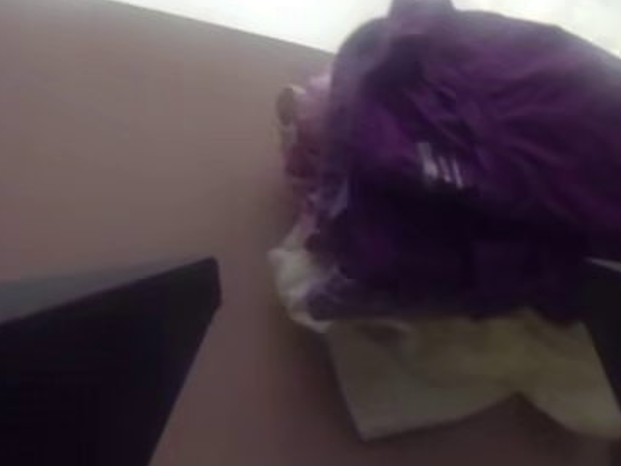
Prompt: What distance separates the point at column 250, row 87 from the camera?
Response: 561 mm, roughly.

Prompt: So how far away from us is the point at column 613, row 65 in this picture?
Response: I'd say 387 mm.

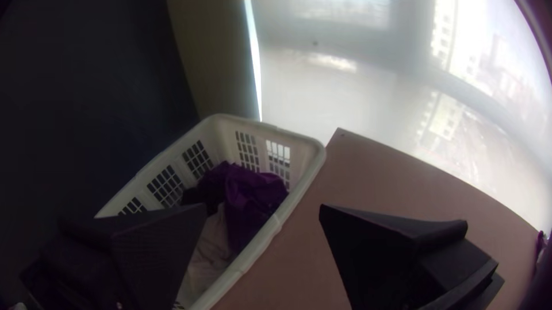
Prompt: What distance separates the point at column 209, row 14 from the camera?
Response: 678 mm, roughly.

Prompt: So how far away from us is the point at column 192, row 96 in this picture?
Response: I'd say 1174 mm.

